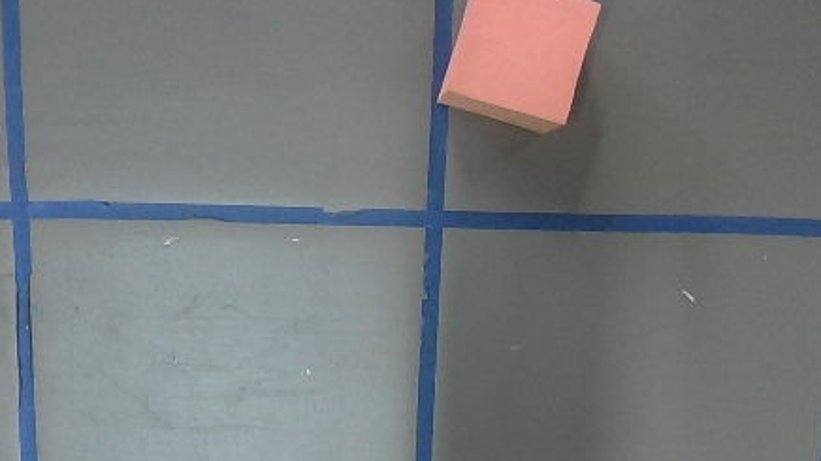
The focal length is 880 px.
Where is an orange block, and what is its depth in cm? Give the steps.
Location: (526, 31)
Edge pixels: (457, 34), (578, 70)
Size in pixels = √((578 - 457)² + (70 - 34)²) = 126 px
Real size ≈ 6.1 cm
Depth = focal length · real size / size in pixels = 880 · 6.1 / 126 = 42.6 cm
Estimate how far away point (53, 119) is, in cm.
49.8
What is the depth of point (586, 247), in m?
0.503
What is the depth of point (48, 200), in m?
0.507
